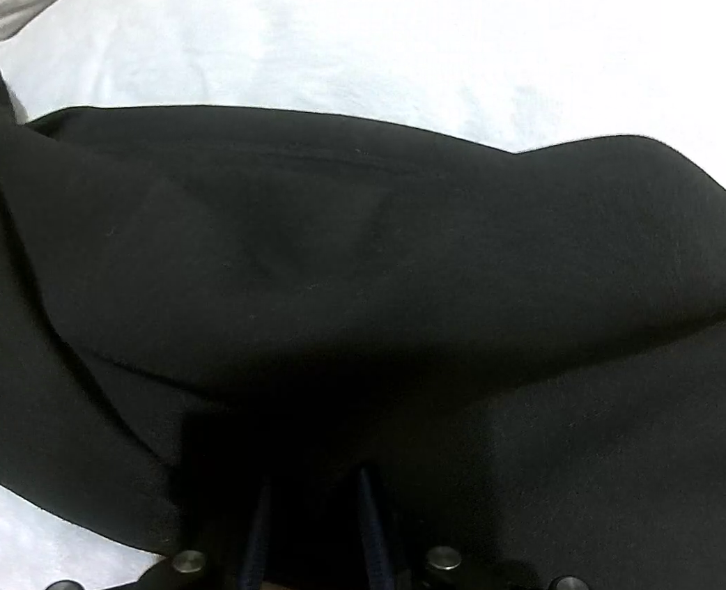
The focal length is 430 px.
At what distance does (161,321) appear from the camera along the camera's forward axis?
5.24 inches

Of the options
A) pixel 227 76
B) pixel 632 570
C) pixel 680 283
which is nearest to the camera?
pixel 632 570

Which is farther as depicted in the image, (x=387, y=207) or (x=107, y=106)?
(x=107, y=106)

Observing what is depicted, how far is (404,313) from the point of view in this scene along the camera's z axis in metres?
0.127

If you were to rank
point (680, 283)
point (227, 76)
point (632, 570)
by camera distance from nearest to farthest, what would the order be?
1. point (632, 570)
2. point (680, 283)
3. point (227, 76)

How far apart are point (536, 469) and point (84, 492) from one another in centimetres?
15.3

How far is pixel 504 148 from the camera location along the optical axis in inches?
6.04

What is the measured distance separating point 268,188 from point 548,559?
151 millimetres

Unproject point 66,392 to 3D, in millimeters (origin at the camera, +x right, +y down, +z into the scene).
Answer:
(-110, 32, 131)

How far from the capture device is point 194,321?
0.132 meters

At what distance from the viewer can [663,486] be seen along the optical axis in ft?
0.336

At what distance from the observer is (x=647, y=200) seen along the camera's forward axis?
13.2cm

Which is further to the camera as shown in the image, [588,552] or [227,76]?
[227,76]

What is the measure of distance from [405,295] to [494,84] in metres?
0.111

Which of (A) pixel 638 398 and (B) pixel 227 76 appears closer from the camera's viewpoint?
(A) pixel 638 398

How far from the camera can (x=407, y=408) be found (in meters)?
0.120

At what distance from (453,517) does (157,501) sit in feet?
0.310

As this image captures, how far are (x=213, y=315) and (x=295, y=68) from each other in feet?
0.436

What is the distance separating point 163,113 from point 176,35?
114 millimetres

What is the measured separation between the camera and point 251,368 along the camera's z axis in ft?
0.417

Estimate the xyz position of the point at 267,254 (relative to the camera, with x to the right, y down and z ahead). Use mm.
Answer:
(-31, -14, 142)

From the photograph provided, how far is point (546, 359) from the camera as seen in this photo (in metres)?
0.121

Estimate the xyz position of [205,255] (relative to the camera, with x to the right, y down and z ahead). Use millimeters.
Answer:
(-53, -14, 140)
